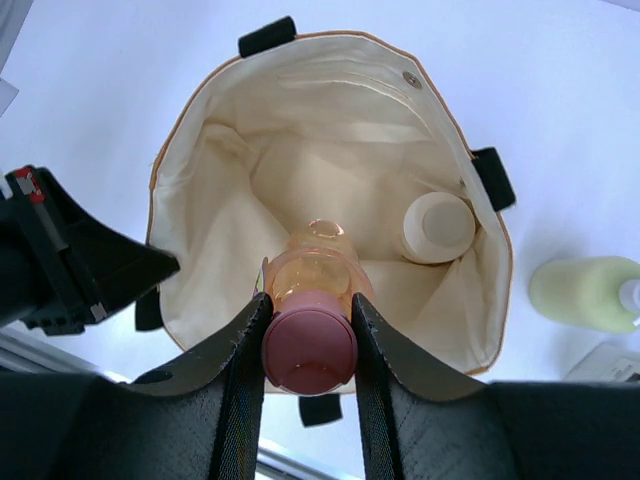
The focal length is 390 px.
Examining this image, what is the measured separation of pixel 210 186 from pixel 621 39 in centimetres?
57.1

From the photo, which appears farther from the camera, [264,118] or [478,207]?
[264,118]

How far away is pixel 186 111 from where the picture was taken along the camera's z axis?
0.797 ft

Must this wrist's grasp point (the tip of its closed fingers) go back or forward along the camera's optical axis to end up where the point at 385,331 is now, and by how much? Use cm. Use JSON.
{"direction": "back", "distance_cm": 4.6}

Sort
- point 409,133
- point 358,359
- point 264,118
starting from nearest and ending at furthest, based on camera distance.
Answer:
1. point 358,359
2. point 409,133
3. point 264,118

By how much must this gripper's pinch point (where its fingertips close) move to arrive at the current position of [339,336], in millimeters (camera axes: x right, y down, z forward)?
(10, 8, -31)

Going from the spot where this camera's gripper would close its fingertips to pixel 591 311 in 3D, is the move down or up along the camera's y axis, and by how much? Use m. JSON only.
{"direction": "down", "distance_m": 0.046}

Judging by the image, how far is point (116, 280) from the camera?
0.863 ft

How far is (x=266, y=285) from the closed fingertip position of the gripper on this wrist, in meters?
0.017

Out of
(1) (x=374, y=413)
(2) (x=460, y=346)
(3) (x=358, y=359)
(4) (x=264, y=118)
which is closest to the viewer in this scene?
(1) (x=374, y=413)

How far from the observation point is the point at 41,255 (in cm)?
21.3

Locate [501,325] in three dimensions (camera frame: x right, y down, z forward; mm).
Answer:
(111, 50, 238)

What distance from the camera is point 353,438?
19.31 inches

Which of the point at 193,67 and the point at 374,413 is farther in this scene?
the point at 193,67

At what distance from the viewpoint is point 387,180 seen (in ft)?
1.654

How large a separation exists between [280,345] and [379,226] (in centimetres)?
39.7

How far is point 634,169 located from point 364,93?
0.424 meters

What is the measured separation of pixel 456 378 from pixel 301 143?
468 millimetres

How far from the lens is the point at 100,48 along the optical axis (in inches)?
21.94

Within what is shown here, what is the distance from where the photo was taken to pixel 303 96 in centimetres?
32.0

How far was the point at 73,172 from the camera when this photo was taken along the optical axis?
1.780 ft

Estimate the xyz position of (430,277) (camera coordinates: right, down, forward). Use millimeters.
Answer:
(117, 36, 416)

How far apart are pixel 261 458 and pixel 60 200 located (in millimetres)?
402

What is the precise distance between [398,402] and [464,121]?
0.523m

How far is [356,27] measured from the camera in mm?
538

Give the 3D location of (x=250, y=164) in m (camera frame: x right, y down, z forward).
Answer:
(-0.089, -0.101, 0.502)
